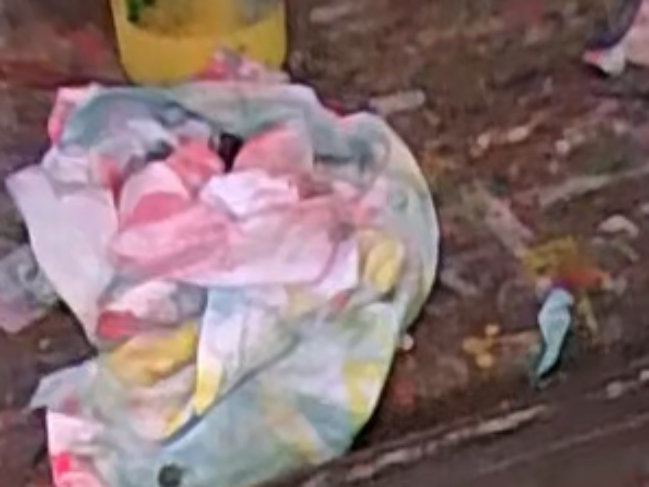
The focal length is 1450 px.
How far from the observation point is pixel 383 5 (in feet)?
3.103

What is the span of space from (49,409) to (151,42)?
9.96 inches

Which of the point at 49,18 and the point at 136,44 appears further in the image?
the point at 49,18

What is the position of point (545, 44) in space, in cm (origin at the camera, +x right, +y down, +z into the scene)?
(12.7, -11.5, 83.6)

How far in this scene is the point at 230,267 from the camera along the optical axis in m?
0.650

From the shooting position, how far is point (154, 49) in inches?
32.38

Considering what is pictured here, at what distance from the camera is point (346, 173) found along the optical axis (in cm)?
74.5

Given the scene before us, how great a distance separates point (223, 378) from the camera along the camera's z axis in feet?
2.057

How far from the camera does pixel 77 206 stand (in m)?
0.708

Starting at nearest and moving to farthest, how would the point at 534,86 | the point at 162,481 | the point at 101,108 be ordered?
the point at 162,481 → the point at 101,108 → the point at 534,86

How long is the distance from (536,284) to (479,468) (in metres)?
0.126

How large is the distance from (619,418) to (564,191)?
173 millimetres

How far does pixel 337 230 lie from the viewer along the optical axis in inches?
25.79

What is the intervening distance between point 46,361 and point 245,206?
12.2 centimetres

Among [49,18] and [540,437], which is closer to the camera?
[540,437]

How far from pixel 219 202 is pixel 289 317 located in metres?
0.061

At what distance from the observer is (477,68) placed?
0.844 m

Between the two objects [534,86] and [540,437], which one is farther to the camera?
[534,86]

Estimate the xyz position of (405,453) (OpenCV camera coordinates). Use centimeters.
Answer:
(3.2, 8.4, 58.1)

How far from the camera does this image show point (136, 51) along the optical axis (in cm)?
82.9

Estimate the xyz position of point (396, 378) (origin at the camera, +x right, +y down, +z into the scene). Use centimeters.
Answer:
(3.3, 6.2, 66.1)

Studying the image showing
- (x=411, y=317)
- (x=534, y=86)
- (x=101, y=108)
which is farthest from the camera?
(x=534, y=86)

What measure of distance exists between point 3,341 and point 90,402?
70 millimetres
